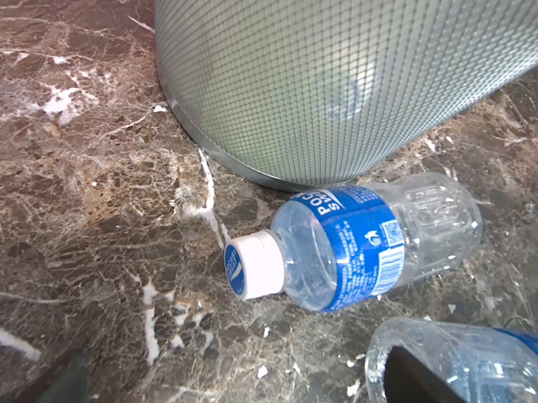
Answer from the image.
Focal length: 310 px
**Question:** Straight-line check: does the blue-labelled bottle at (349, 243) lie more than 120 mm from the fingertips? Answer yes or no.
**Answer:** no

**Question:** State whether the blue-labelled bottle lies to the right or left of the white cap at (253, 254) as seen in the image.
**Answer:** right

**Question:** If the gripper moves 100 mm straight forward, do its fingertips undershoot the position level with the white cap at (253, 254)? Answer yes or no.
**Answer:** no

